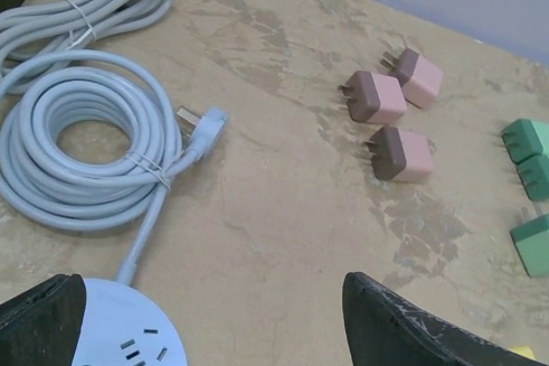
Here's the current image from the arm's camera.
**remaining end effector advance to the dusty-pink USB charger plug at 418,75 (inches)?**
About 12in.

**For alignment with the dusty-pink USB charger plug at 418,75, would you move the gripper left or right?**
Right.

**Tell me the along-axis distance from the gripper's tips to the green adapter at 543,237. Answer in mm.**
About 171mm.

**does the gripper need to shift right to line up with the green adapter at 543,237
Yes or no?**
Yes.

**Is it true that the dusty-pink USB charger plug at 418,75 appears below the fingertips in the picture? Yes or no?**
No.

